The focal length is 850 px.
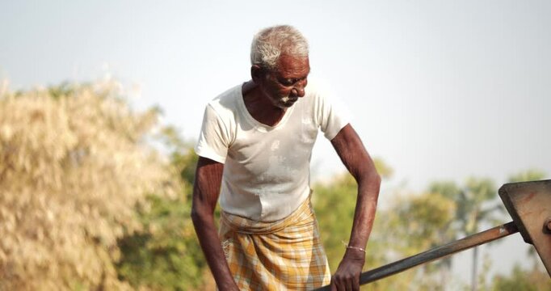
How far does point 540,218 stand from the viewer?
2807mm

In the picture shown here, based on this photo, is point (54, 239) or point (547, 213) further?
point (54, 239)

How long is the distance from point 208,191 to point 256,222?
33 centimetres

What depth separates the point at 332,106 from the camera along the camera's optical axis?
3281 millimetres

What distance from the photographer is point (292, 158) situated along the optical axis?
337 cm

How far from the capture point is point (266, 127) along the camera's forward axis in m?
3.30

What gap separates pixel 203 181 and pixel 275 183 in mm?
317

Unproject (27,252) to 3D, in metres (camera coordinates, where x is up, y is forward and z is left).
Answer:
(-1.45, 11.44, 3.36)

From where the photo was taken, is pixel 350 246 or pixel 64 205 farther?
pixel 64 205

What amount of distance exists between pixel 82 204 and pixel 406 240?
1556 cm

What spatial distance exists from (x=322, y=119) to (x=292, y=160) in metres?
0.21

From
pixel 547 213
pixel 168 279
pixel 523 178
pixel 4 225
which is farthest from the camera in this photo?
pixel 523 178

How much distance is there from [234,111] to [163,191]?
10.0 metres

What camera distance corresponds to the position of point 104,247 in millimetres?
13352

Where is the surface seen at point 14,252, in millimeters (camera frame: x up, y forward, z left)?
(-1447, 11430, 3521)

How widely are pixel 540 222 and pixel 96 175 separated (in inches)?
394

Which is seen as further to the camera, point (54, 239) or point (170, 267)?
point (170, 267)

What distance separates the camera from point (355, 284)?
296 centimetres

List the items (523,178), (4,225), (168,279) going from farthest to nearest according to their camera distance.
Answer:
1. (523,178)
2. (168,279)
3. (4,225)

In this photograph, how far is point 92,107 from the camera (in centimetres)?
1232

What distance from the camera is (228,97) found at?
10.8 feet

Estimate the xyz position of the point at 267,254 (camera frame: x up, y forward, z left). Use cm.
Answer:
(-45, 351, 4)

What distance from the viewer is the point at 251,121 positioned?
10.8 feet
